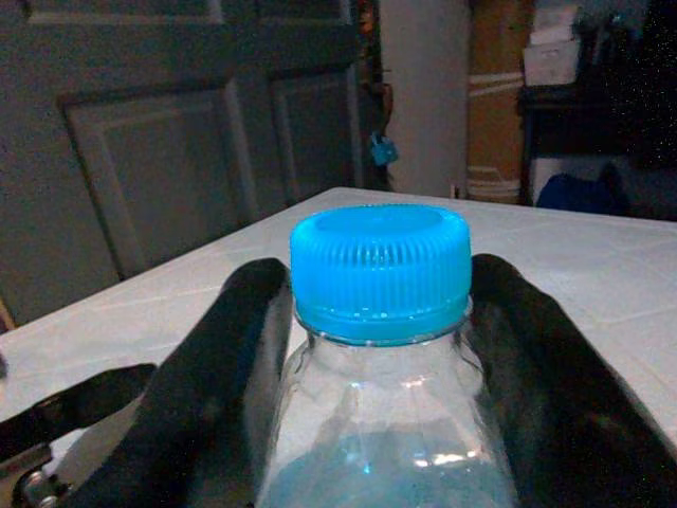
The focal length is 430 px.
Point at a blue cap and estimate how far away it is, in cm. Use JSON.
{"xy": [381, 269], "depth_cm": 6.7}
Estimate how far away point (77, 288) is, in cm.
53.3
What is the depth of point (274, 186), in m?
0.777
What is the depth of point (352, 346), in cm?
7.3
